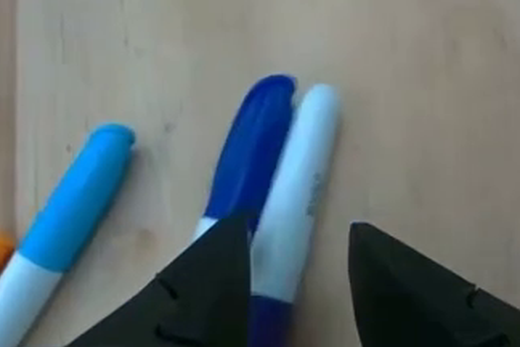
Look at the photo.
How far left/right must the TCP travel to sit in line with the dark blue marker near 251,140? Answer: Left 10 mm.
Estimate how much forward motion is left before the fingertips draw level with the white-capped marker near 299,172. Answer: 14 mm.
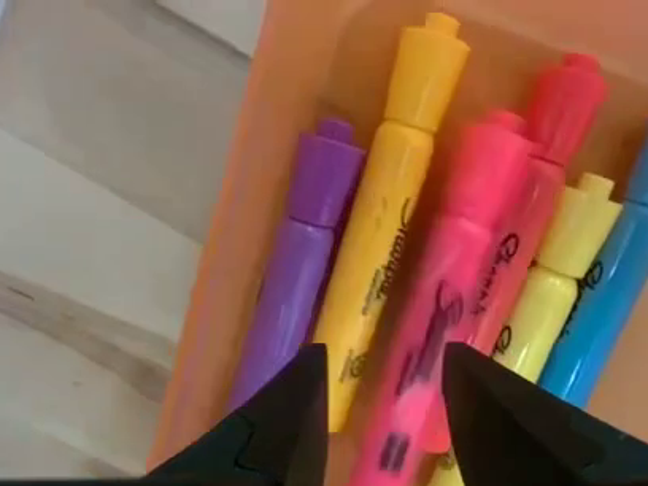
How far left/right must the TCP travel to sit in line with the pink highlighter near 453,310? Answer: Right 20 mm.
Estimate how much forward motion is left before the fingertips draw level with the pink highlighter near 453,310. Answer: 37 mm.
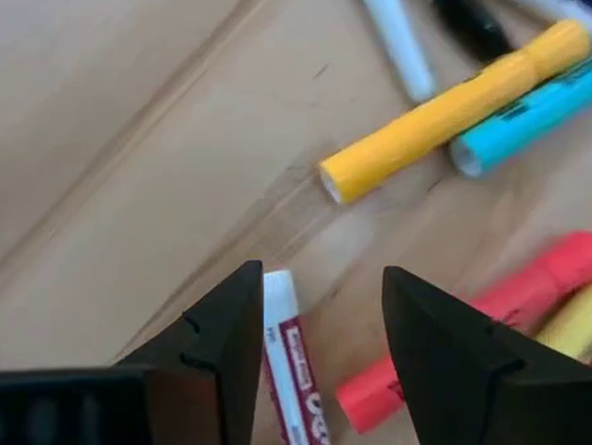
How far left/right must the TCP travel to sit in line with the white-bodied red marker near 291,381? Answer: Left 9 mm.
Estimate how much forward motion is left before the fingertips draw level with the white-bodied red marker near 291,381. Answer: 20 mm.
